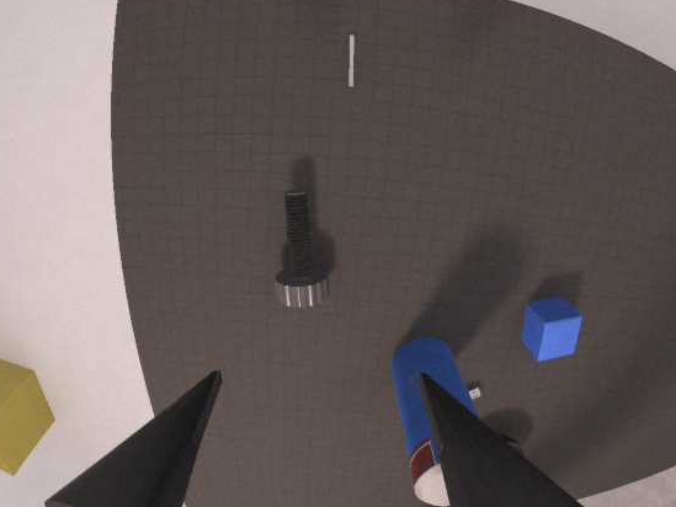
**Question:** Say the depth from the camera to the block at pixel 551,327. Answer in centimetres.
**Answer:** 25.4 centimetres.

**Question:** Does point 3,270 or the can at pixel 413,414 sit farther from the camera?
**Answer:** Point 3,270.

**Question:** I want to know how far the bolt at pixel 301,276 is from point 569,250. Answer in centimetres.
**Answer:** 22.4 centimetres.

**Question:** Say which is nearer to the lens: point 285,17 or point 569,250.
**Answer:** Point 285,17.

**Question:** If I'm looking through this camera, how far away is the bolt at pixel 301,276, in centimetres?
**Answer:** 24.9 centimetres.

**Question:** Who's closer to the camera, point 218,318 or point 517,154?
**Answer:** Point 517,154.

